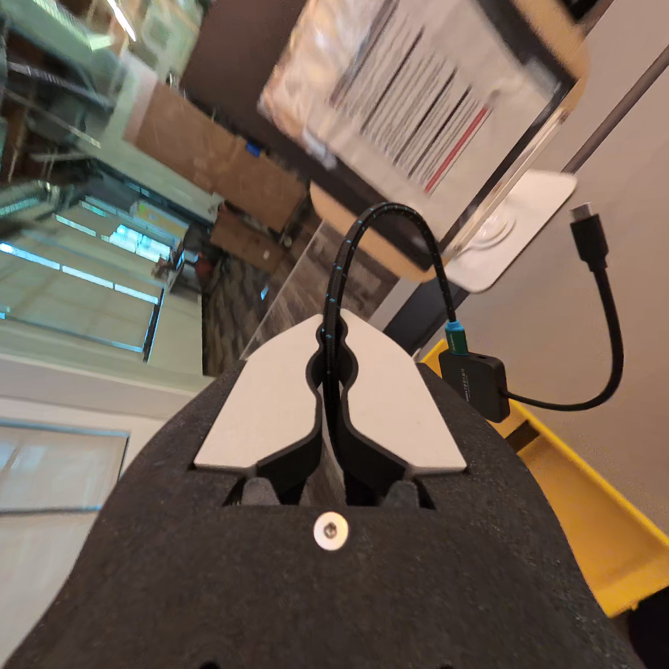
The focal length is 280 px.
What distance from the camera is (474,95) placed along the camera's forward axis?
1.143 ft

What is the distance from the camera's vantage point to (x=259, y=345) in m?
2.984

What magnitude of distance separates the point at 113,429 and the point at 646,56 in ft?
12.050

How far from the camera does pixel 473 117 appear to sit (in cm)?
35.8

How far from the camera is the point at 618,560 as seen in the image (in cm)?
28.9

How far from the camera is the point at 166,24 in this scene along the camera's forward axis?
3.529m

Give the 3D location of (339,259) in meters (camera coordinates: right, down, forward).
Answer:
(0.002, -0.032, 0.118)

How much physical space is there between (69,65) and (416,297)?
6324 mm

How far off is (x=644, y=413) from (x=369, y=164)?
0.434 meters

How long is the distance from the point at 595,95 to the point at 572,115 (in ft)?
0.112

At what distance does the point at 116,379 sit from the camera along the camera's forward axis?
8.639 feet

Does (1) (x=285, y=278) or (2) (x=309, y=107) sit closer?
(2) (x=309, y=107)

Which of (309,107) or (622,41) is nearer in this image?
(309,107)

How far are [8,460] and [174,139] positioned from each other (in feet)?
9.188

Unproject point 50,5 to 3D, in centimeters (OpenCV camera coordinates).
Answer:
(-305.2, -353.5, 301.8)

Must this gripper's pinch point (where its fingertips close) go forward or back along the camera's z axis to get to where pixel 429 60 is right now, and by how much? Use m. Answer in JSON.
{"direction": "forward", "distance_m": 0.186}

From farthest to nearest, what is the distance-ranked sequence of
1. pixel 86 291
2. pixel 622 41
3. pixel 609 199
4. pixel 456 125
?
pixel 86 291, pixel 622 41, pixel 609 199, pixel 456 125

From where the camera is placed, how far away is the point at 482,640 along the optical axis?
3.9 centimetres

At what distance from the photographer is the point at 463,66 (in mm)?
336

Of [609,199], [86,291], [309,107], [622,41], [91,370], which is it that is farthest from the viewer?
[86,291]

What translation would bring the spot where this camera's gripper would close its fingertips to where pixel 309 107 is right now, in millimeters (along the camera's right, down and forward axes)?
(-28, -261, 190)

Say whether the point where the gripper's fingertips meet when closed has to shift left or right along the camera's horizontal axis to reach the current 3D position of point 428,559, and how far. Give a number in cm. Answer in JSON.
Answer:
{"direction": "right", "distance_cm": 1.7}

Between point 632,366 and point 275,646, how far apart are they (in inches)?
18.34

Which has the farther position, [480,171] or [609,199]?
[609,199]

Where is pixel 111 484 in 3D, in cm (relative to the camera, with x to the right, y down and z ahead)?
(-187.1, 126.0, 235.7)

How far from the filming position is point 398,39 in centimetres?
31.8

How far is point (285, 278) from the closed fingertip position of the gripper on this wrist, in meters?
3.034
